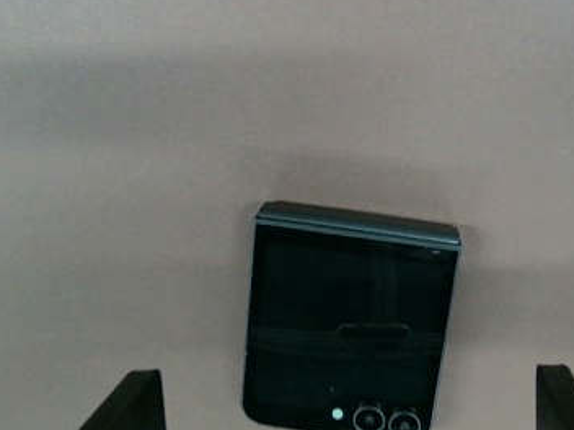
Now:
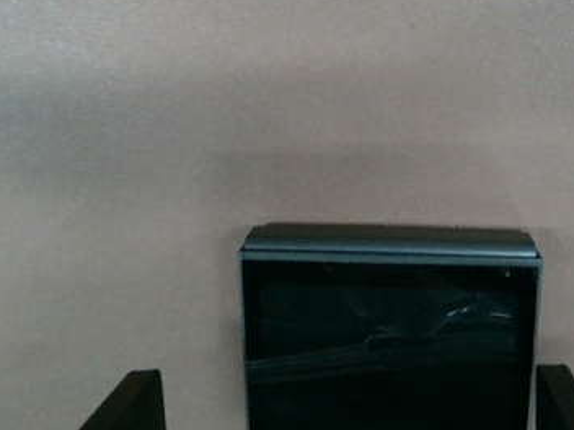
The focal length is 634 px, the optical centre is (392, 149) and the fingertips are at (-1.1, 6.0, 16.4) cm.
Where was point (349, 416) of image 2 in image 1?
[318, 341]
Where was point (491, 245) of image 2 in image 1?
[430, 232]
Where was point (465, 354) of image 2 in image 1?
[403, 306]
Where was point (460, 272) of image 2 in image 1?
[405, 249]
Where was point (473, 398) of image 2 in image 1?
[405, 338]
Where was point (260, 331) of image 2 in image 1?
[263, 276]
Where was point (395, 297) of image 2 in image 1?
[360, 262]
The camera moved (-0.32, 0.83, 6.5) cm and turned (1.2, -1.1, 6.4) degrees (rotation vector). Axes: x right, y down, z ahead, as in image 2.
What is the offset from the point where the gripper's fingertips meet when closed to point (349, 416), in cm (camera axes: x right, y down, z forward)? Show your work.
Same point in image 1: (318, 341)
Lens distortion: small
Without the rotation = (318, 341) rotated by (-1.2, 1.1, -6.4) degrees = (353, 362)
Parallax in y = 362 - 416 = -54 px
Pixels from centre = 362 - 149 = 213 px
Depth = (focal length * move down - pixels from centre * move ahead) / parallax = (634 * 0.83 - 213 * 6.5) / (-54) = (526.22 - 1384.5) / (-54) = -858.28 / (-54) = 15.9 cm
Right of the camera = (x - centre x) * depth / focal length = (349 - 392) * 15.9 / 634 = -1.1 cm
Down from the camera = (y - centre y) * depth / focal length = (416 - 149) * 15.9 / 634 = 6.7 cm
Offset = (right, down, depth) - fingertips = (-1.1, 6.7, 15.9) - (-1.1, 6.0, 16.4) = (0.0, 0.7, -0.5) cm
Between the fingers? yes
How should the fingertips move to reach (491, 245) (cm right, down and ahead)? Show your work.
Same point in image 1: (430, 232)
Lens distortion: small
Without the rotation = (430, 232) rotated by (-1.2, 1.1, -6.4) degrees = (452, 240)
Parallax in x = 452 - 491 = -39 px
Pixels from centre = 452 - 392 = 60 px
Depth = (focal length * move right - pixels from centre * move ahead) / parallax = (634 * (-0.32) - 60 * 6.5) / (-39) = (-202.88 - 390) / (-39) = -592.88 / (-39) = 15.2 cm
Right of the camera = (x - centre x) * depth / focal length = (491 - 392) * 15.2 / 634 = 2.4 cm
Down from the camera = (y - centre y) * depth / focal length = (245 - 149) * 15.2 / 634 = 2.3 cm
Offset = (right, down, depth) - fingertips = (2.4, 2.3, 15.2) - (-1.1, 6.0, 16.4) = (3.5, -3.7, -1.2) cm
Between the fingers? no
